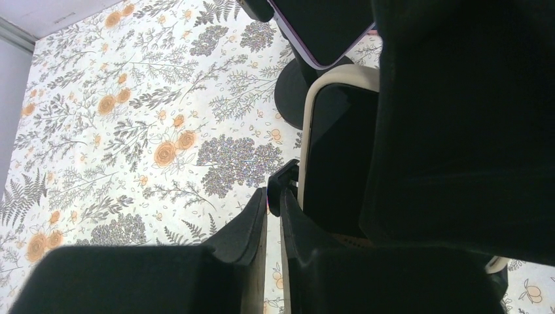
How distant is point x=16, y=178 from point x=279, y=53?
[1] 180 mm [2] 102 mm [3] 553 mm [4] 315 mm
3
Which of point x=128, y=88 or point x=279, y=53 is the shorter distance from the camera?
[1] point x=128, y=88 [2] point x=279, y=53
2
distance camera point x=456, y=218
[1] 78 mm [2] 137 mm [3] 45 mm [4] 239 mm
1
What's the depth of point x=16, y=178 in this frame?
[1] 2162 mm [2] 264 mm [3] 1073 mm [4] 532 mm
4
